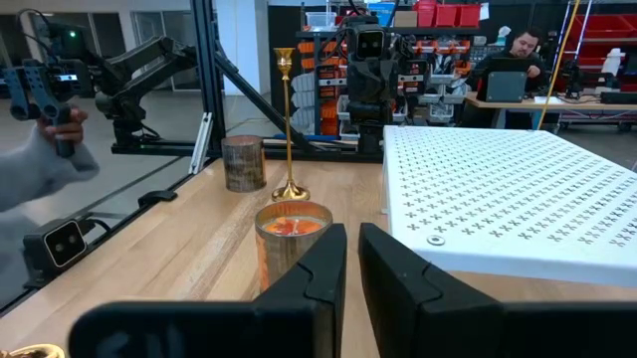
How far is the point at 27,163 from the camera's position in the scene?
521 millimetres

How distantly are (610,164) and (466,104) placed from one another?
2.23 m

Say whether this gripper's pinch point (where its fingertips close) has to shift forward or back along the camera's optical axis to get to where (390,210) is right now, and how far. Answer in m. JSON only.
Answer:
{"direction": "forward", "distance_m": 0.117}

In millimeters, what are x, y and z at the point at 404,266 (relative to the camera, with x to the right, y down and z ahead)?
(19, 19, 72)

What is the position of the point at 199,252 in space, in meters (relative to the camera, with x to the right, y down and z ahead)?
(-0.154, 0.092, 0.415)

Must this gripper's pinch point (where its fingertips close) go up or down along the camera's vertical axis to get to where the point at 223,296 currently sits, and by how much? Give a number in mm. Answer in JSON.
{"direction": "down", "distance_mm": 104}

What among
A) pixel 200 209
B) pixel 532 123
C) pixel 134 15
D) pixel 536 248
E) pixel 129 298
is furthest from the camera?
pixel 134 15

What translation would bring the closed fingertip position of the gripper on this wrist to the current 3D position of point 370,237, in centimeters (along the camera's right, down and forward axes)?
(0.4, -0.3, -1.8)

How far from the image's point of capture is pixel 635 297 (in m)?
0.34

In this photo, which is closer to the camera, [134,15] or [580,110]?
[580,110]

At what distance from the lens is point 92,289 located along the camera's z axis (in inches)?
13.76

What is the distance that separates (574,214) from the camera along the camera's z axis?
213mm

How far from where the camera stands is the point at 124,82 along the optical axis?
75.4cm

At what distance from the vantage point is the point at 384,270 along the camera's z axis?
0.248 ft

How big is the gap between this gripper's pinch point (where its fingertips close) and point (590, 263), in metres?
0.14

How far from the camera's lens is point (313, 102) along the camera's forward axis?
9.299ft

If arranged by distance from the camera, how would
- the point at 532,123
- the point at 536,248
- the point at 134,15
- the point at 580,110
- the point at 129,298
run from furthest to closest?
the point at 134,15 → the point at 532,123 → the point at 580,110 → the point at 129,298 → the point at 536,248

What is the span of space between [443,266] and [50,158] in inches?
25.20

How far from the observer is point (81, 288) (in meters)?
0.35

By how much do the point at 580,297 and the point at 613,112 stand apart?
238.8 centimetres

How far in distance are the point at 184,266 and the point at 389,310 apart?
0.37 meters

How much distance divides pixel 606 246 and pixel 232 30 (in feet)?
16.59

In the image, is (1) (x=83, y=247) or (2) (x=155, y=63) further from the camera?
(2) (x=155, y=63)

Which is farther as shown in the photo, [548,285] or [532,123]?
[532,123]

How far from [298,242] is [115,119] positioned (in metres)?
0.72

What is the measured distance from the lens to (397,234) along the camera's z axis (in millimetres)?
194

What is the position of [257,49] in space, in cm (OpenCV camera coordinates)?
(-88.5, -189.8, 460.1)
